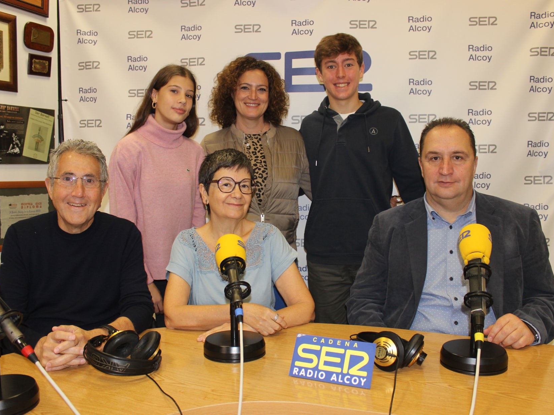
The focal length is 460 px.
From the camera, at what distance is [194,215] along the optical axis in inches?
127

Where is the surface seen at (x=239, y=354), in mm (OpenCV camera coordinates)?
(-135, 524, 1641)

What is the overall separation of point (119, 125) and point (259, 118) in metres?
1.59

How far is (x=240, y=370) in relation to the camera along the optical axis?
1.49 metres

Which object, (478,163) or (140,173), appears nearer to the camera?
(140,173)

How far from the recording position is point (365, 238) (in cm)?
307

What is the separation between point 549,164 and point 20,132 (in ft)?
13.8

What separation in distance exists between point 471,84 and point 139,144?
8.43 feet

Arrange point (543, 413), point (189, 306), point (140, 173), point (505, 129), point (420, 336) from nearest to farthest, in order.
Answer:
point (543, 413), point (420, 336), point (189, 306), point (140, 173), point (505, 129)

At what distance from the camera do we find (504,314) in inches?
80.2

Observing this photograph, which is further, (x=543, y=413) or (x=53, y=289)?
(x=53, y=289)

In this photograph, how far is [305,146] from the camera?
3.30 m

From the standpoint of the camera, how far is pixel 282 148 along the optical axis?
10.4 ft

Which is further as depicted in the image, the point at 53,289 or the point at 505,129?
the point at 505,129

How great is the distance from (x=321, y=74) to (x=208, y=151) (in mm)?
967

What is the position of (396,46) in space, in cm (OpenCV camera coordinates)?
(96, -129, 369)

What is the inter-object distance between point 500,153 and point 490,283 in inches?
73.5

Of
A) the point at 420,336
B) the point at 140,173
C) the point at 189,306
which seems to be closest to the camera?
the point at 420,336

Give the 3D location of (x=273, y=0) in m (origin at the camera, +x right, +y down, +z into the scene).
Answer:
(-0.03, -1.71, 3.81)

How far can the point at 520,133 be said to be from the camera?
3569 millimetres

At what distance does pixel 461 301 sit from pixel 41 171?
3505 mm

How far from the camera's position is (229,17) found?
390cm

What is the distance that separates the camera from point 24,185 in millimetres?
3791
